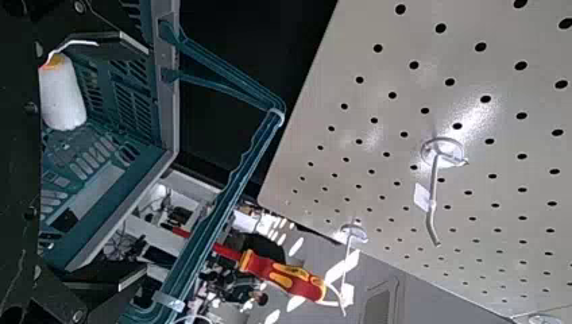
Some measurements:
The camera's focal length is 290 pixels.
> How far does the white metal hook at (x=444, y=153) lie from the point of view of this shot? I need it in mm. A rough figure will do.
The white metal hook at (x=444, y=153) sits about 252 mm away.
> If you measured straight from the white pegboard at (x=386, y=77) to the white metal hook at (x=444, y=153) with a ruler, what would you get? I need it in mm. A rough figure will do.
87 mm or so.
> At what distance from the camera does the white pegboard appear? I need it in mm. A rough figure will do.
It's 225 mm away.
